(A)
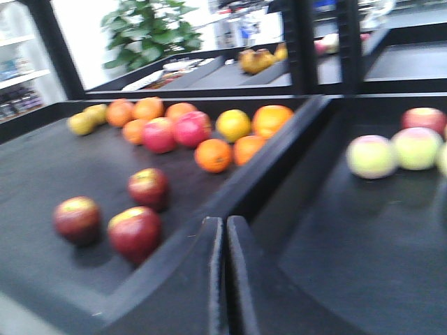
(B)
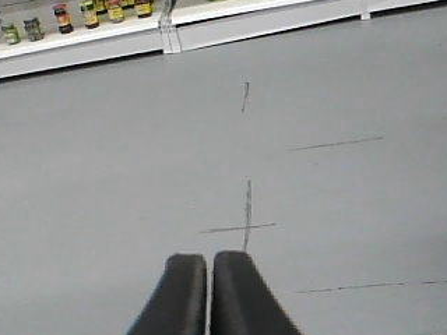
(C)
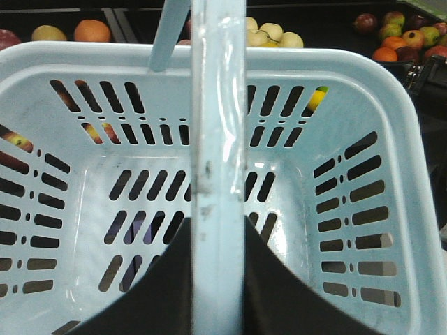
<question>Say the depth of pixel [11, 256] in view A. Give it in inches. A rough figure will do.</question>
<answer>The z-distance from the camera to pixel [11, 256] in view A is 20 inches.</answer>
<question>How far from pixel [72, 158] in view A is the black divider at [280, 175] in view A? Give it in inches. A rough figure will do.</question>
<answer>The direct distance between the black divider at [280, 175] in view A and pixel [72, 158] in view A works out to 27 inches.</answer>
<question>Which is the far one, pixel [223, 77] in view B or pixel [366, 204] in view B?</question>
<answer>Of pixel [223, 77] in view B and pixel [366, 204] in view B, the one with the larger depth is pixel [223, 77] in view B.</answer>
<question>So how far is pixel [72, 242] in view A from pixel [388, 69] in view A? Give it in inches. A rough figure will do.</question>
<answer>A straight line from pixel [72, 242] in view A to pixel [388, 69] in view A would be 43 inches long.</answer>
